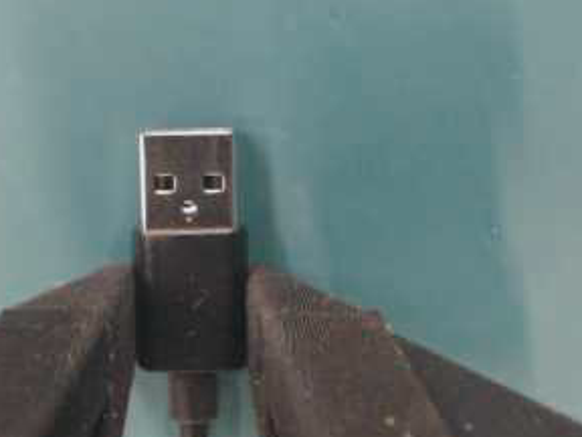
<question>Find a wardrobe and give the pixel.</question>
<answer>Not in this picture</answer>
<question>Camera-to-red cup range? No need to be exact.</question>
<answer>Red cup not found</answer>
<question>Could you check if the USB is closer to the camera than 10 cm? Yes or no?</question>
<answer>No</answer>
